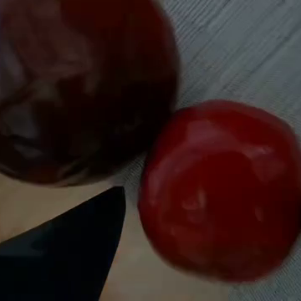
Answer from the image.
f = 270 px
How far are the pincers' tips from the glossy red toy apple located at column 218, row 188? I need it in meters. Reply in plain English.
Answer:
The separation between the fingertips and the glossy red toy apple located at column 218, row 188 measures 0.026 meters.
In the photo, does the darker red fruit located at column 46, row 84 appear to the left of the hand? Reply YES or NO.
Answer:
YES
